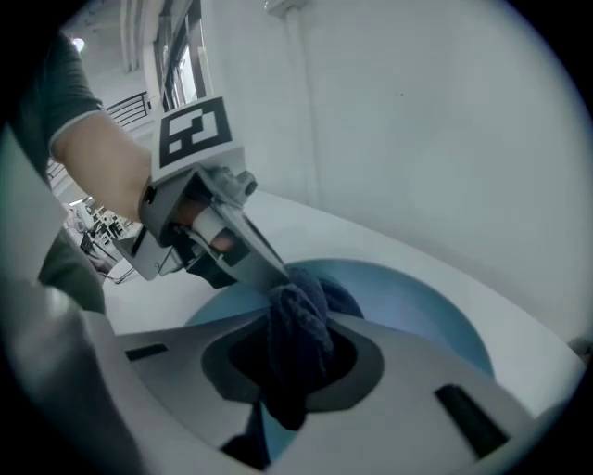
### please estimate depth for the spot at 277,243
A. 40 cm
B. 66 cm
C. 15 cm
D. 24 cm
D.

### Identify whichever of the spot at 196,205 and the spot at 268,162 lies farther from the camera.
A. the spot at 196,205
B. the spot at 268,162
B.

### Am I right that the spot at 212,236 is closer to the camera than the spot at 226,149, or not?
A. No
B. Yes
A.

### The spot at 243,245 is how far from the camera?
A. 6 cm
B. 10 cm
B.

### What distance is the spot at 247,242 from the camera at?
A. 16 cm
B. 9 cm
C. 27 cm
B.

### Work out how far the spot at 277,243 is from the spot at 212,236.
A. 8 cm
B. 15 cm
B.

